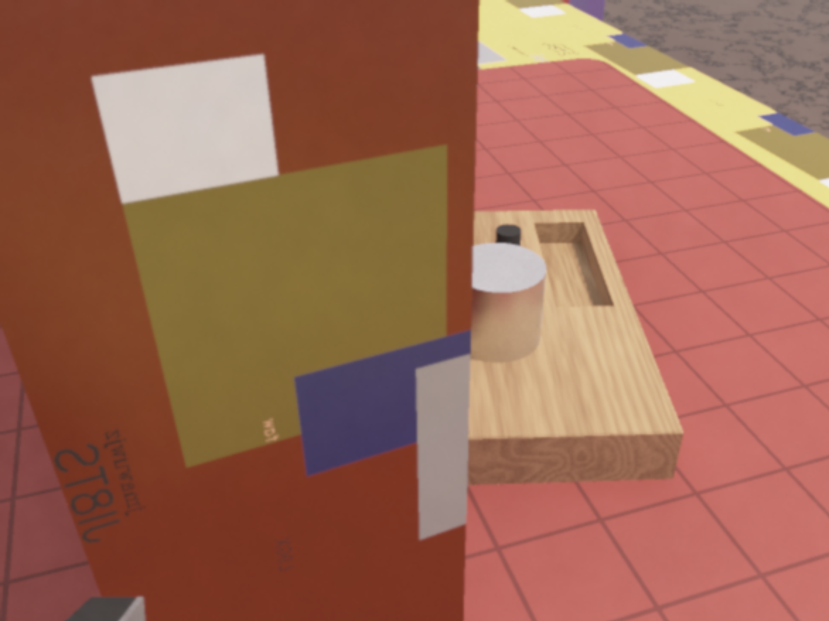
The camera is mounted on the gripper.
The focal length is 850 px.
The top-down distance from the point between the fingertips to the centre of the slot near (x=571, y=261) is 21 cm.
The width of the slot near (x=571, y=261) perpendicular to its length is 2 cm.
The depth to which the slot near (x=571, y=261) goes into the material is 1 cm.
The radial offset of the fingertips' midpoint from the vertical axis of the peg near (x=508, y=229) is 20 cm.
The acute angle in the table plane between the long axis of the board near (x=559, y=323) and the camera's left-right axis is 89°.
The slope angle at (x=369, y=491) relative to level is 90°.
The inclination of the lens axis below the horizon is 34°.
